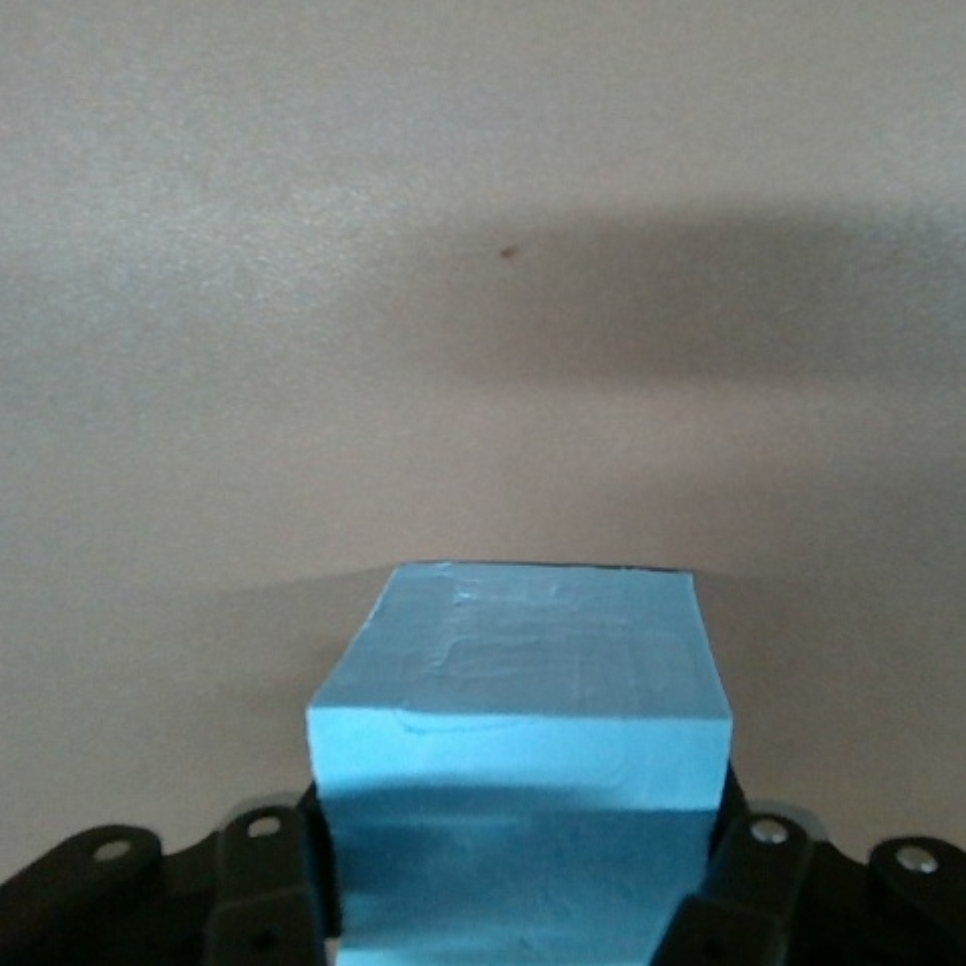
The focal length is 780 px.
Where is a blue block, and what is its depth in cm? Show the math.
Location: (520, 729)
Edge pixels: (312, 764), (725, 764)
Size in the image = 725 − 312 = 413 px
Real size ≈ 6.1 cm
Distance = focal length × real size ÷ size in the image = 780 × 6.1 ÷ 413 = 11.5 cm
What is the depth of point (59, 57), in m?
0.14
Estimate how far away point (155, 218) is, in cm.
14.4
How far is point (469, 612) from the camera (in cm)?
14.3
